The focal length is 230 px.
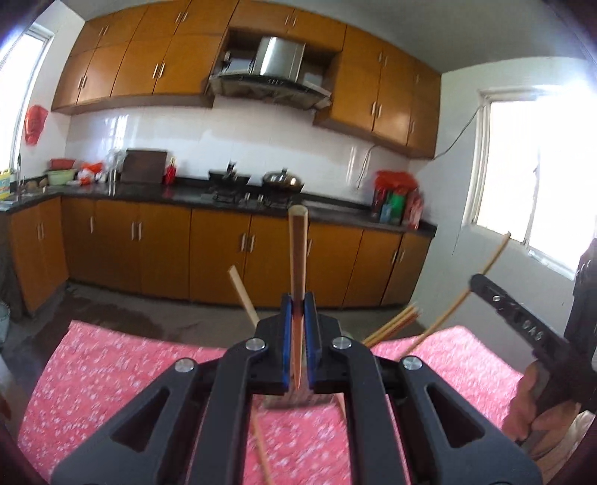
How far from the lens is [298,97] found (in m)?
1.438

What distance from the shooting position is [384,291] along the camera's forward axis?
1830 mm

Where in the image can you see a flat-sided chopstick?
(299,257)

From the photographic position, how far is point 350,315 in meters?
1.772

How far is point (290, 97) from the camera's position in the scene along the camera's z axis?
4.809 feet

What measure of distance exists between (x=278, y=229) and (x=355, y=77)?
1.328 meters

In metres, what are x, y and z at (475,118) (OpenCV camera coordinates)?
(1.475, -1.034, 1.250)

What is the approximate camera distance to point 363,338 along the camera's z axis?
1.499m

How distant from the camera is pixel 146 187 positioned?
4.692 ft

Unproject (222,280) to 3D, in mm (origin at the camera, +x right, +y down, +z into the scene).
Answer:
(-497, 246, 1460)

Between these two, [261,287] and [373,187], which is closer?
[261,287]

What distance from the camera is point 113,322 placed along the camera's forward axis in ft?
3.432

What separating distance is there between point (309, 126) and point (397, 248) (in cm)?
126.7

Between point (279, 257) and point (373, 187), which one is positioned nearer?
point (279, 257)

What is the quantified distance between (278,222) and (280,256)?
22.6 cm

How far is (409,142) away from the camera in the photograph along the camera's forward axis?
65.79 inches

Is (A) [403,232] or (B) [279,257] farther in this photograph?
(A) [403,232]

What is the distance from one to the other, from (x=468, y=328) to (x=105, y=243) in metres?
2.699
